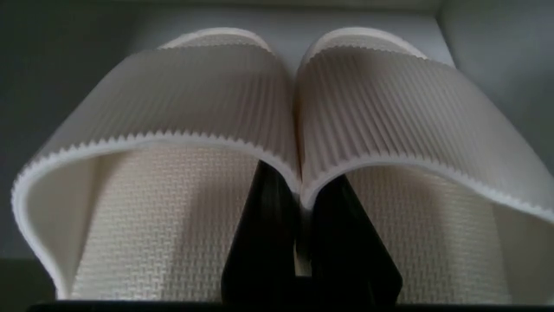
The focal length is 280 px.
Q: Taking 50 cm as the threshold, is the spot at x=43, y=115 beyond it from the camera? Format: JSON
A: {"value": false}
